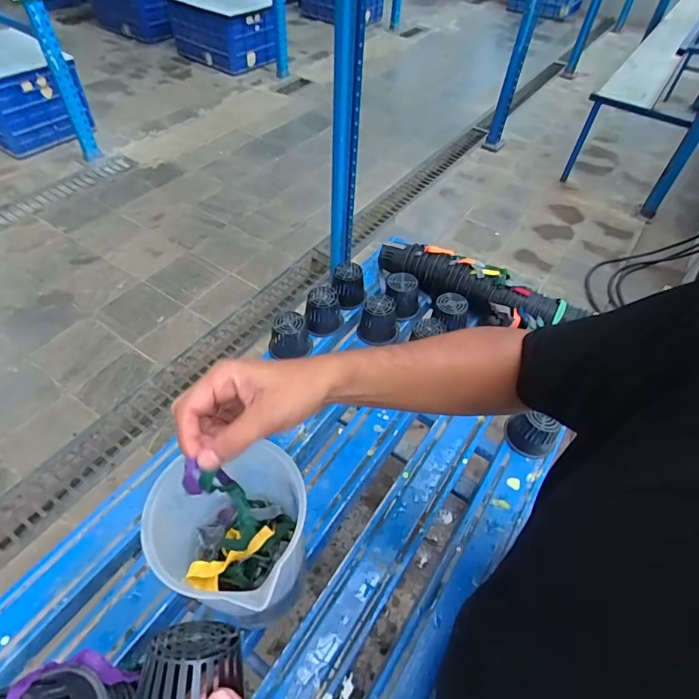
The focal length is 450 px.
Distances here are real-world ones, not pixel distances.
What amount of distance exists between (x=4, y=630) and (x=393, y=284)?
2.404ft

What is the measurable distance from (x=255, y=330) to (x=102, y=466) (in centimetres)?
77.2

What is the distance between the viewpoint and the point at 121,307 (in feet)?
6.486

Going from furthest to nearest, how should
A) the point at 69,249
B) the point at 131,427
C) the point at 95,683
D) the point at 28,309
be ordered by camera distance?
1. the point at 69,249
2. the point at 28,309
3. the point at 131,427
4. the point at 95,683

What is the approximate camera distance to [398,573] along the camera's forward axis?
1.910ft

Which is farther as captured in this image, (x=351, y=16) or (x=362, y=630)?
(x=351, y=16)

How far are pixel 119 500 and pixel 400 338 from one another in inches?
20.73

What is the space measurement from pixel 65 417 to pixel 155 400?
300 millimetres

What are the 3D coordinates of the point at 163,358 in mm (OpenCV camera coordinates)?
(-767, 39, 1863)

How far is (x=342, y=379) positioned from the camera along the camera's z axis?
385 mm

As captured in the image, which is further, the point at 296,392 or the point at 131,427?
the point at 131,427

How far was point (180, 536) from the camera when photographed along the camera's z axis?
49.7cm

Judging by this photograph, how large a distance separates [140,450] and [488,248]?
1.899 m

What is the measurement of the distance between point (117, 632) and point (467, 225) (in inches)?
95.12

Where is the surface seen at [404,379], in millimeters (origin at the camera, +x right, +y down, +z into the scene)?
(50, 28, 411)

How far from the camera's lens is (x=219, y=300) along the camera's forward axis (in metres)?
2.078

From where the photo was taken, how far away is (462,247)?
2.394 metres

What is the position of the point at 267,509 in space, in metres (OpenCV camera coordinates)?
(-0.092, 0.182, 0.511)

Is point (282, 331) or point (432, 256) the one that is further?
point (432, 256)

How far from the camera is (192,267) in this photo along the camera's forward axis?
217.4 cm

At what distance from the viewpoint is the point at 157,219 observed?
2.434m

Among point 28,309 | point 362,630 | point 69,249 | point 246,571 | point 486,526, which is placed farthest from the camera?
point 69,249

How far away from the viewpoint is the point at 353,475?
2.184ft
